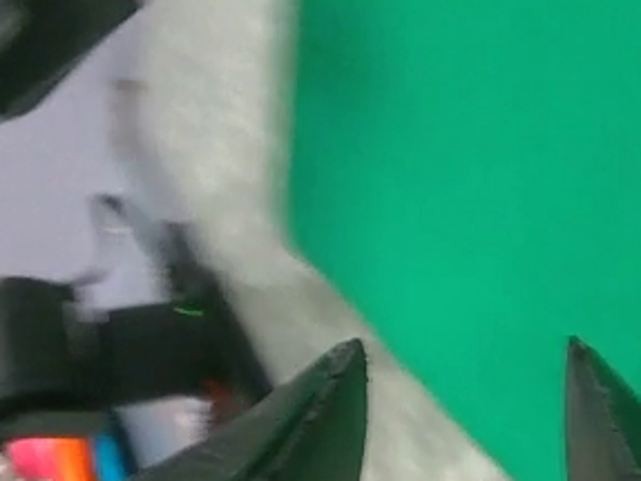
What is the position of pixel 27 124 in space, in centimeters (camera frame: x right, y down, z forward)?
(-23.5, -9.5, 78.1)

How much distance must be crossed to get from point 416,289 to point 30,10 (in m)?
0.163

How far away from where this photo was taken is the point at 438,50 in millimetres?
253

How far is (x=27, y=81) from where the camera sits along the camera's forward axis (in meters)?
0.327

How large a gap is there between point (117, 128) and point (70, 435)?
0.347 meters

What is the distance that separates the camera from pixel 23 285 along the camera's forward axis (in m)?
0.537

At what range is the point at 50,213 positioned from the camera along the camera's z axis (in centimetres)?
83.0

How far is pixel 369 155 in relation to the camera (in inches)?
11.62

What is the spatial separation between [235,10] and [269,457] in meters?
0.431

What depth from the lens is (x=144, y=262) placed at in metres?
0.756

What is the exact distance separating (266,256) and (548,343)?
11.28 inches

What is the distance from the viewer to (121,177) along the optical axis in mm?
833

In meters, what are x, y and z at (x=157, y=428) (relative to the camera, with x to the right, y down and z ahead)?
(-0.138, 0.164, 0.801)

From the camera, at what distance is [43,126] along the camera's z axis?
0.785 metres

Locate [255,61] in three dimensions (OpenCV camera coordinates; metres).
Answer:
(-0.032, -0.093, 0.474)

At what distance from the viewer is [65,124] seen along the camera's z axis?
0.791 metres

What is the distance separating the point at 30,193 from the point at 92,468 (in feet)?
1.010

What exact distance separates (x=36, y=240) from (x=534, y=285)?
27.15 inches
